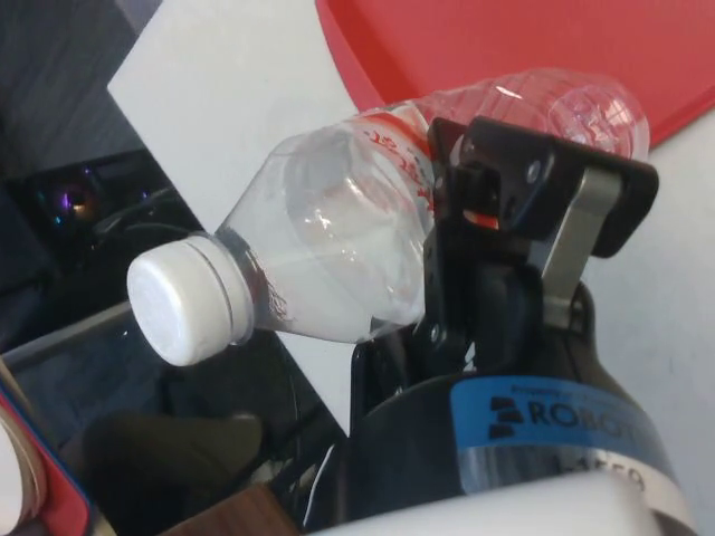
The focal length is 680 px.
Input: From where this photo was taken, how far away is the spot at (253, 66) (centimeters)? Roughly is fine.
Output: 59 centimeters.
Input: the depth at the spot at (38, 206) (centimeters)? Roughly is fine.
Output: 143 centimeters.
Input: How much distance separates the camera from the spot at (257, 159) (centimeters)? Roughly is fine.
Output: 62 centimeters.
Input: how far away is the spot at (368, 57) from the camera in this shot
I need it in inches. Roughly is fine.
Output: 20 inches.
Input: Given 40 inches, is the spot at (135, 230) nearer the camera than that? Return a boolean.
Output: False
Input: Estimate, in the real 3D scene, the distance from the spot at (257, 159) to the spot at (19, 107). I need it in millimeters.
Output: 1756 millimeters.
